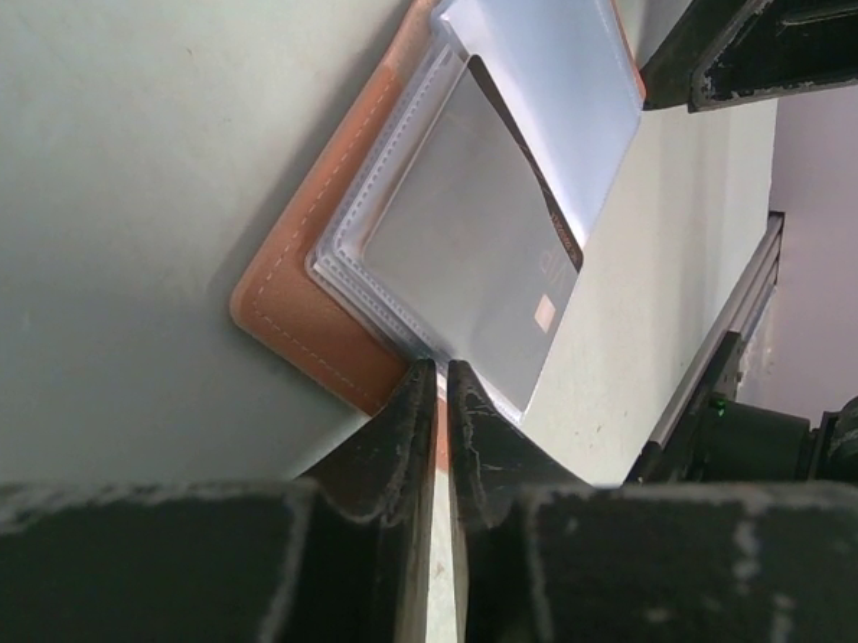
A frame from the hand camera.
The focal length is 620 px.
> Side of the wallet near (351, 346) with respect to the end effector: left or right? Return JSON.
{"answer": "left"}
